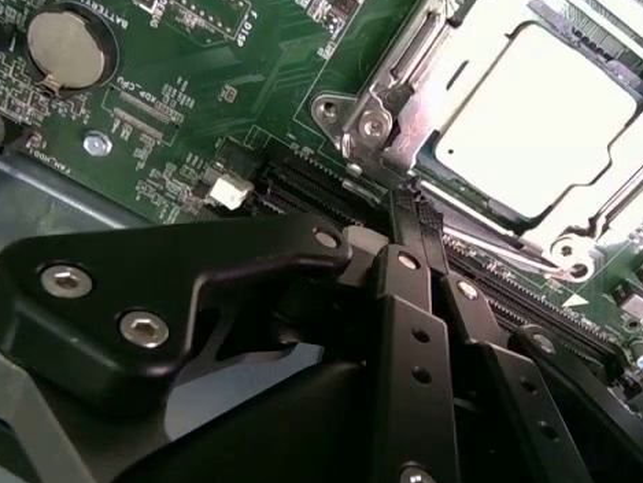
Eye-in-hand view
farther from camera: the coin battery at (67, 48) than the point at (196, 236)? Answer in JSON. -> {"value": true}
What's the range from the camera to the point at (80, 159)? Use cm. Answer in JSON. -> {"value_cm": 17.0}
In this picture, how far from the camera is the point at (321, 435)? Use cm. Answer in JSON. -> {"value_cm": 7.4}
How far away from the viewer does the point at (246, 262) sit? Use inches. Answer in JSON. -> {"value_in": 3.7}
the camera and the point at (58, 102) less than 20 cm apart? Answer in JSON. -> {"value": true}
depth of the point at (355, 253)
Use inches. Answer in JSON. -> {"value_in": 4.8}
